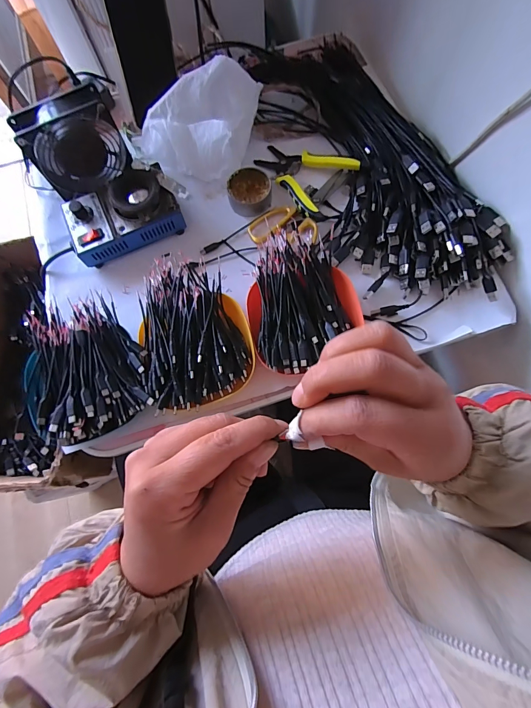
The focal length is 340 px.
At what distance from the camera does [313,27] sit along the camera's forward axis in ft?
2.421

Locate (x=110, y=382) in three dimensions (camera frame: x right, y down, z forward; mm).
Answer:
(-180, 33, 396)

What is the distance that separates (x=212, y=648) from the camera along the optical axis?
0.715 feet

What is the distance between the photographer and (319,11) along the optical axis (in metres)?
0.696

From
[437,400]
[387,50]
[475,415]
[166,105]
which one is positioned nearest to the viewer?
[437,400]

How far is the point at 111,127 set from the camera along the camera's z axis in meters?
0.475

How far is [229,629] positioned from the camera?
0.227 m

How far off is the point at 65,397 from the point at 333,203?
437mm

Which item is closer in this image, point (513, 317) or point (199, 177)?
point (513, 317)

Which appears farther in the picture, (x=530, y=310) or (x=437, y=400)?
(x=530, y=310)

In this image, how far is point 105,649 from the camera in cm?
19.4

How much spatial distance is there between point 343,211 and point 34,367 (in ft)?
1.478

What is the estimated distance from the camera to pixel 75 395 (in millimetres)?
385

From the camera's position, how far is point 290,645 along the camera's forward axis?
21.2 centimetres

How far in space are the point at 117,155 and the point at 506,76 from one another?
1.607 feet

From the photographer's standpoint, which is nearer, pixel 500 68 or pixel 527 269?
pixel 500 68

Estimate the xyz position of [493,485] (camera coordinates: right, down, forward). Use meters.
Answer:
(0.144, 0.084, 0.217)

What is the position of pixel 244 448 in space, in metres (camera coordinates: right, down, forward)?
(-0.011, 0.051, 0.184)

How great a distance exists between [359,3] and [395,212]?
15.90 inches

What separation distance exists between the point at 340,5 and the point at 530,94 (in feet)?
1.530

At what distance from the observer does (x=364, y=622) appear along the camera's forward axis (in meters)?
0.211

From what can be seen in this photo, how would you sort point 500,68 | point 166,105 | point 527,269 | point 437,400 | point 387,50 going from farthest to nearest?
point 387,50
point 166,105
point 527,269
point 500,68
point 437,400

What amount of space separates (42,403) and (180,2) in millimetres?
572
